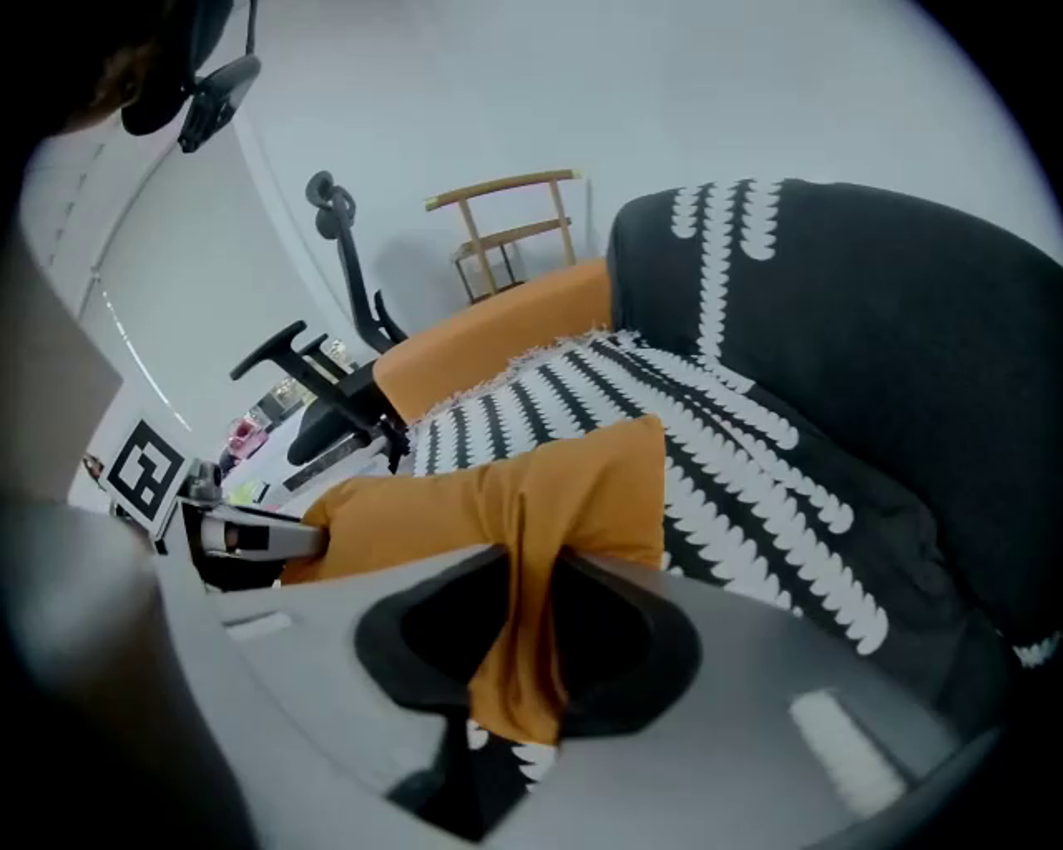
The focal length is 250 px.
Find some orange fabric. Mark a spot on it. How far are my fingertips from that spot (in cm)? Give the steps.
Where the fingertips would meet: at (517, 546), depth ≈ 10.7 cm
Orange fabric: at (449, 359), depth ≈ 48.1 cm
Forward = object depth − fingertip depth = 48.1 − 10.7 = 37.4 cm
Right of the fingertips ≈ -16.1 cm
Down from the fingertips ≈ -18.9 cm
Total distance = √(forward² + right² + down²) = √(37.4² + (-16.1)² + (-18.9)²) = 44.9 cm
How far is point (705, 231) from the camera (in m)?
0.268
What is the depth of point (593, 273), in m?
0.479
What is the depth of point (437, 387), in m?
0.502
